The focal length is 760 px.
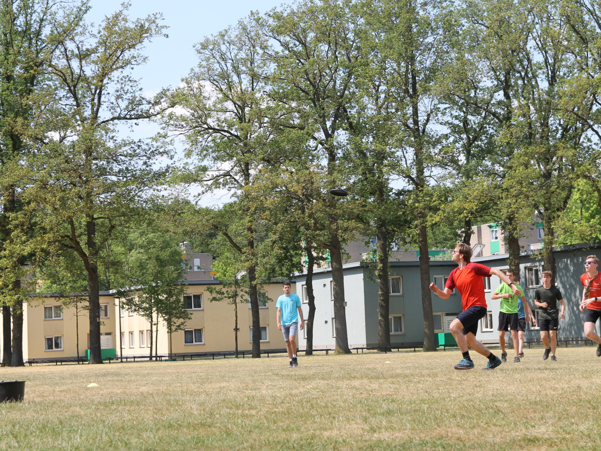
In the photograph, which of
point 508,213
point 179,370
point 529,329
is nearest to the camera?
point 179,370

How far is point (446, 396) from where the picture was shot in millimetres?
8469

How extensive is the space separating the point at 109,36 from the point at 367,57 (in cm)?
1362

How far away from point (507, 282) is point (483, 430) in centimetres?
634

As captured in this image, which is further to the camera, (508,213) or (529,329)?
(529,329)

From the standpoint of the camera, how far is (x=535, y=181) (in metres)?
37.9

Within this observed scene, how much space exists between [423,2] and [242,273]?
105 feet

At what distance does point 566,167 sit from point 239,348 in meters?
37.3

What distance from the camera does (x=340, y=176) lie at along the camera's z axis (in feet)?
121

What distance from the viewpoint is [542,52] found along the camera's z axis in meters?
41.3

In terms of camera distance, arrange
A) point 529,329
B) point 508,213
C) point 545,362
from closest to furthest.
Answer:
point 545,362
point 508,213
point 529,329

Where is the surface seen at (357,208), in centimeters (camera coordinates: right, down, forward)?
(280, -81, 3734)

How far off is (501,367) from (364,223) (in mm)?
25543

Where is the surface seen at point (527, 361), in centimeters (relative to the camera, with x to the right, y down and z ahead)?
(514, 307, 1725)

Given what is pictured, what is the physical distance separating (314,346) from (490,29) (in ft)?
111

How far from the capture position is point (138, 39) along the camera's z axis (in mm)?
39350

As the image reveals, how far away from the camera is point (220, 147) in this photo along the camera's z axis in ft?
130

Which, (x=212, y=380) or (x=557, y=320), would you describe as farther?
(x=557, y=320)

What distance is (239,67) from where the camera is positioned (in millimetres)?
42006

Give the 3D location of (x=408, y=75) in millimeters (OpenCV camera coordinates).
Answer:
(5880, -8144, 41460)

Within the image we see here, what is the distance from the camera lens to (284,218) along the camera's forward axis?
37055 mm

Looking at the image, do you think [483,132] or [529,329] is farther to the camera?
[529,329]

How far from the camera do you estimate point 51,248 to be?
116 feet
